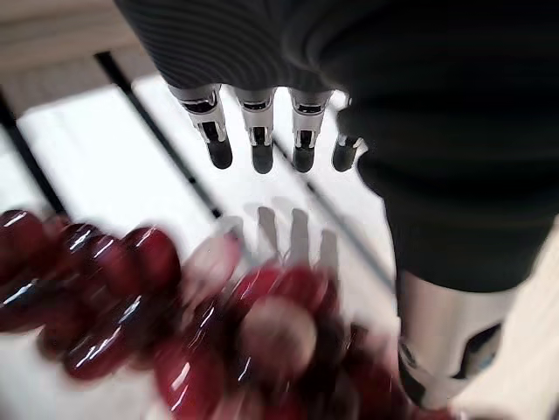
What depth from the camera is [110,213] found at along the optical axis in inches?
6.18

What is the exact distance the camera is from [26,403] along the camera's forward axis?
117 millimetres

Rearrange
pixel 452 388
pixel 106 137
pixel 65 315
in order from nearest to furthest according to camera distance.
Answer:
1. pixel 452 388
2. pixel 65 315
3. pixel 106 137

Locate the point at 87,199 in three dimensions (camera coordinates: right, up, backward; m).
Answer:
(-0.112, 0.015, -0.156)

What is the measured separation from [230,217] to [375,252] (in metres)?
0.10

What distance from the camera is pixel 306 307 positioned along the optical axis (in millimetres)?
108

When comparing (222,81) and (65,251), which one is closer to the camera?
(222,81)

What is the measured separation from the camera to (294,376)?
3.76 inches

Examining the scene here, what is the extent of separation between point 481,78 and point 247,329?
9.5cm

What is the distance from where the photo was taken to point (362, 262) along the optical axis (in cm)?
18.7

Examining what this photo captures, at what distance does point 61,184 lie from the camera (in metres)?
0.15

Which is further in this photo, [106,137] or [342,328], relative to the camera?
[106,137]

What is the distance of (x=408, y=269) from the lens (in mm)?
64

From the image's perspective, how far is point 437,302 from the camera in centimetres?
6.3

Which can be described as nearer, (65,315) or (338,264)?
(65,315)

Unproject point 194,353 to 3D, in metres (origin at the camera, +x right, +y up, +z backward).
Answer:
(-0.031, -0.044, -0.095)

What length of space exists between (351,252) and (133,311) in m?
0.13

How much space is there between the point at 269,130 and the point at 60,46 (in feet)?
0.51

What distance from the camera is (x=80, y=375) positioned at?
89mm

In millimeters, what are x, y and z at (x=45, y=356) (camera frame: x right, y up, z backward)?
(-84, -46, -96)

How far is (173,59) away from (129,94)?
0.14 metres

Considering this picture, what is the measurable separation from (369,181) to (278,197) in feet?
0.42

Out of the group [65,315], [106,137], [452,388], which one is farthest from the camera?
[106,137]
